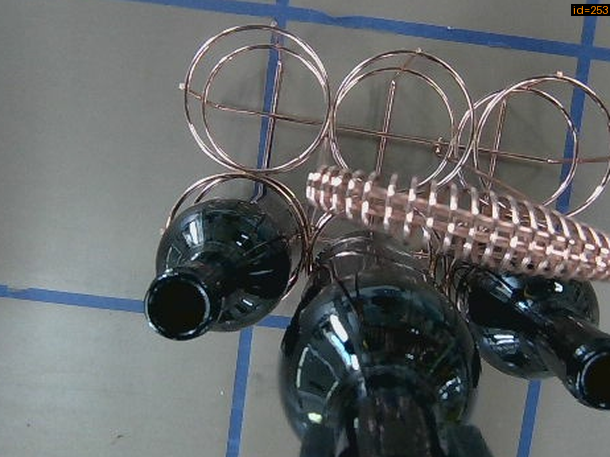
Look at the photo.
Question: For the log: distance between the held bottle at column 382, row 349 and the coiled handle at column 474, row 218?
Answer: 5.8 centimetres.

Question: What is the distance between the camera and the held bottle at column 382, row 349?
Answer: 19.0 centimetres.

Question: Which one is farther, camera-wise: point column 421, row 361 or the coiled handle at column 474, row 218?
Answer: Point column 421, row 361.

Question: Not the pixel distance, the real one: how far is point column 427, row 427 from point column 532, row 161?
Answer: 36.5 centimetres.

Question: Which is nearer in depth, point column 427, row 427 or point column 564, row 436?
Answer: Point column 427, row 427.

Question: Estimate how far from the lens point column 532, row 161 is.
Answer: 46.6 centimetres.

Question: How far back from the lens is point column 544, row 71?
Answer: 46.1 centimetres.

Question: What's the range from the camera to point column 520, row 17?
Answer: 45.8 centimetres.

